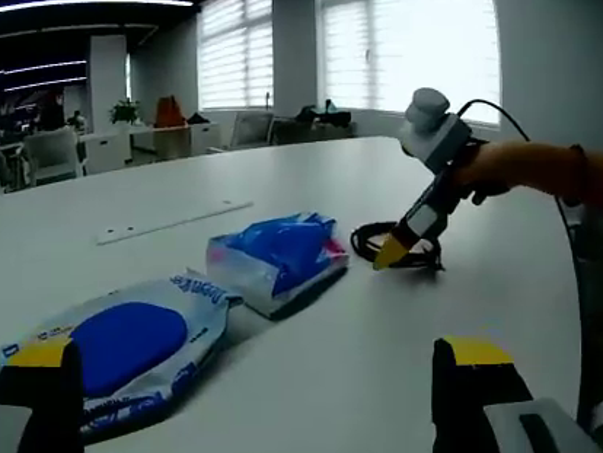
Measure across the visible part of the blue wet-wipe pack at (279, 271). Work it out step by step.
Real size ≈ 8.8 cm
Endpoints: (263, 222), (291, 305)
Size in pixels = √((291 - 263)² + (305 - 222)²) = 88 px
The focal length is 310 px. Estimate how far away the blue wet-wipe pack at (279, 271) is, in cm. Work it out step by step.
Depth = focal length × real size / size in pixels = 310 × 8.8 / 88 = 31.0 cm
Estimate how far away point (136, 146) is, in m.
3.592
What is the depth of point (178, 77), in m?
4.950
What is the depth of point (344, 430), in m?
0.150
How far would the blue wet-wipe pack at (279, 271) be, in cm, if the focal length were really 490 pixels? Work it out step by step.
Depth = focal length × real size / size in pixels = 490 × 8.8 / 88 = 49.0 cm
